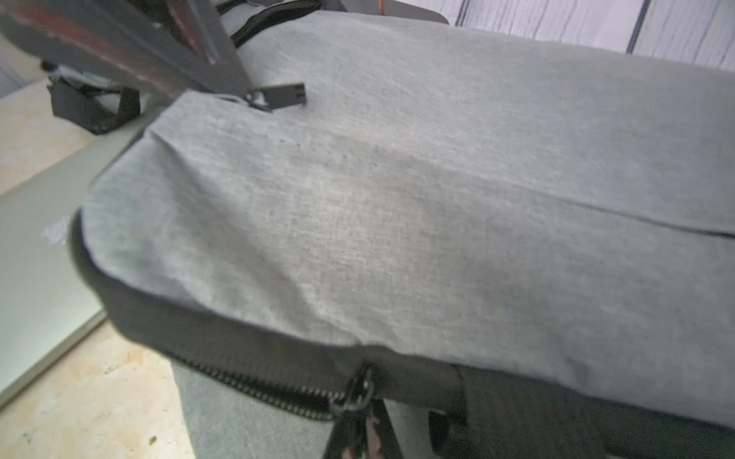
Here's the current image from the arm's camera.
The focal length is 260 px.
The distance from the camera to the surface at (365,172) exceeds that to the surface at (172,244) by 2.2 cm.
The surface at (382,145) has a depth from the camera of 9.8 cm.
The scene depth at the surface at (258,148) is 8.3 cm.
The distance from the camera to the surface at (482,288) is 8.0 cm.
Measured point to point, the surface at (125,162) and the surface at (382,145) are 7.9 cm apart.
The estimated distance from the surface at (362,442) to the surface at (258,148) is 8.5 cm.
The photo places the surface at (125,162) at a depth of 7.1 cm.
